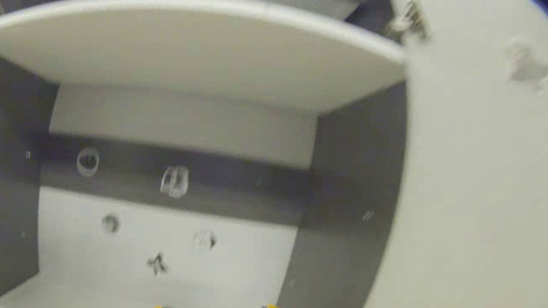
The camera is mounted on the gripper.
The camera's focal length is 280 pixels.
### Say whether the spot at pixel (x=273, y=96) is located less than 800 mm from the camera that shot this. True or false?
true

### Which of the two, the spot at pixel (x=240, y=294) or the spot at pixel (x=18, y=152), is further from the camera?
the spot at pixel (x=240, y=294)

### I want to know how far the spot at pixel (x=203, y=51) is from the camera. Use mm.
approx. 278 mm

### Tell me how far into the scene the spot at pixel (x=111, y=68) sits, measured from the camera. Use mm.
approx. 342 mm

